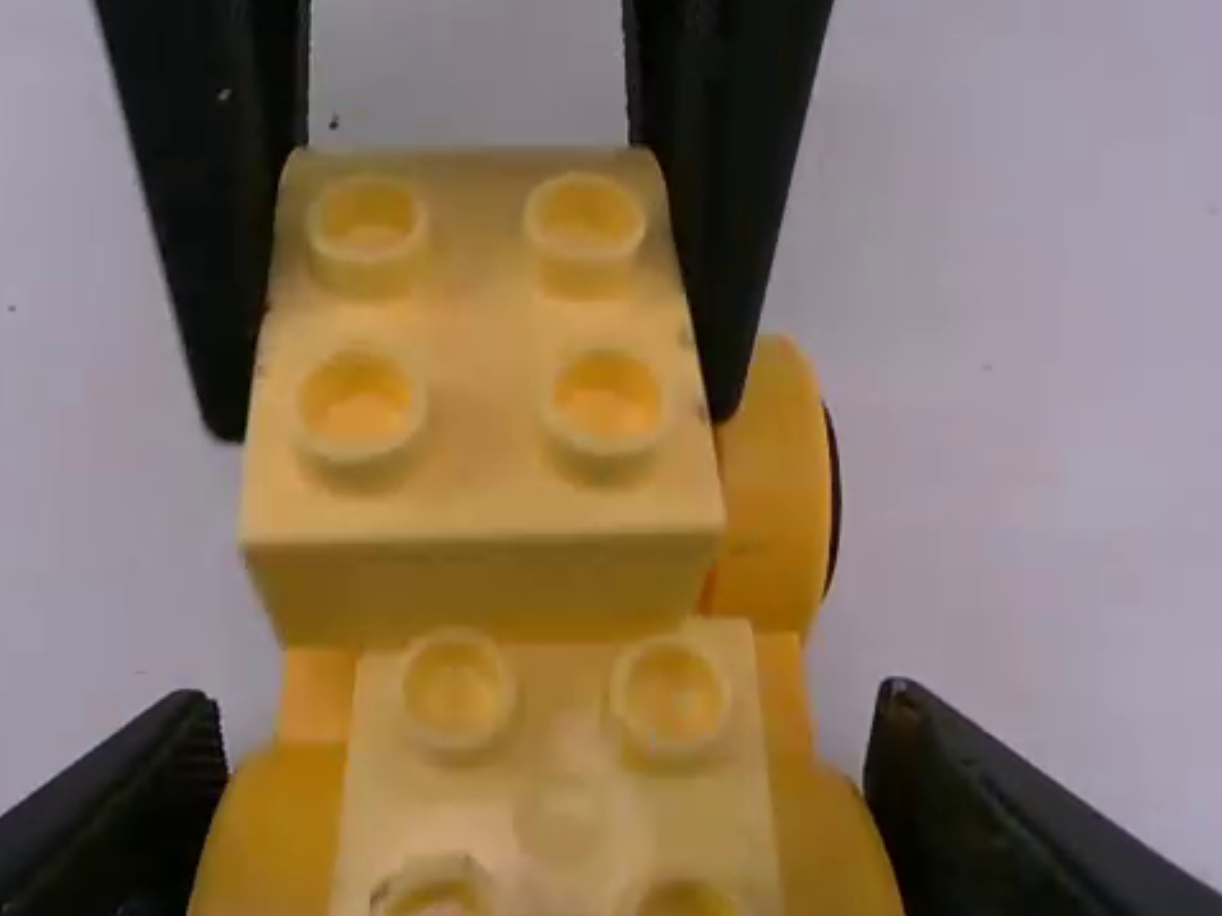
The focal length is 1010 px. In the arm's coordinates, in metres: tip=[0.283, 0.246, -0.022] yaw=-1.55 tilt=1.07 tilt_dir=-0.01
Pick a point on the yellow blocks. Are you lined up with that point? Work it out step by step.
Yellow blocks: pixel (485, 521)
Going straight down, the gripper lands at: (543, 743)
Gap right in the image: about -0.005 m
Gap up in the image: about 0.003 m
Image right, in the arm's axes = (cos(yaw), sin(yaw)) = (cos(-1.55), sin(-1.55)) = (0.021, -1.000)
Image up, in the arm's axes = (-sin(yaw), cos(yaw)) = (1.000, 0.021)
Move = gap right * image right + gap up * image up = -0.005 * (0.021, -1.000) + 0.003 * (1.000, 0.021) = (0.003, 0.005) m
Target = tip + move = (0.283, 0.246) + (0.003, 0.005) = (0.286, 0.251) m
Length of the move = sqrt(0.003^2 + 0.005^2) = 0.006 m
Lined up (within 0.02 m)? 0.006 < 0.02, so yes
